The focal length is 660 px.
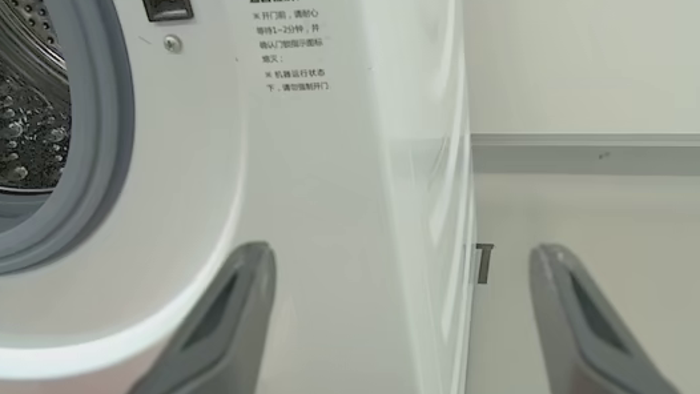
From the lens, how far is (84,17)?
1.021 ft

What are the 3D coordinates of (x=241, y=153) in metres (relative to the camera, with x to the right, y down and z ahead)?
(-0.052, -0.021, 0.319)

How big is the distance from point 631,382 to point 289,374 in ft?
1.092

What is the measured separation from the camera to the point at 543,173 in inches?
39.45

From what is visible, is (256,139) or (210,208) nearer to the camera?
(256,139)

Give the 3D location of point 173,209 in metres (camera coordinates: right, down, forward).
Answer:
(-0.098, 0.007, 0.364)

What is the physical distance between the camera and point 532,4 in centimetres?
81.7

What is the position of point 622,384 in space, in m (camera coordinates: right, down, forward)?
(0.035, 0.024, 0.081)

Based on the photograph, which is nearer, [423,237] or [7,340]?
[423,237]

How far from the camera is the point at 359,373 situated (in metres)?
0.385

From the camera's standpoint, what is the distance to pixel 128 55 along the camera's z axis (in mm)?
321

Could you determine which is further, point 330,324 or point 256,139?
point 330,324

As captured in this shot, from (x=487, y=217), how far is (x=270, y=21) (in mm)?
691

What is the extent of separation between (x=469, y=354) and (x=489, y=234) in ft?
0.760

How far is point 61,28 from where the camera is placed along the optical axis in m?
0.314

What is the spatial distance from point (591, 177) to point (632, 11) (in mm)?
264

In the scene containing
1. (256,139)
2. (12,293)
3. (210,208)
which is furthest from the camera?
(12,293)

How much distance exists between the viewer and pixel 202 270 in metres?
0.382

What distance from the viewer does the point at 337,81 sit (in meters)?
0.287

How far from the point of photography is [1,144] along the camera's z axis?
0.657 meters

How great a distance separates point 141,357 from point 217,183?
137 mm

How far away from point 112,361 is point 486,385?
0.394 metres

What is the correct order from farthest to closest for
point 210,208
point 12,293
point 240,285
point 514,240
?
point 514,240 → point 12,293 → point 210,208 → point 240,285
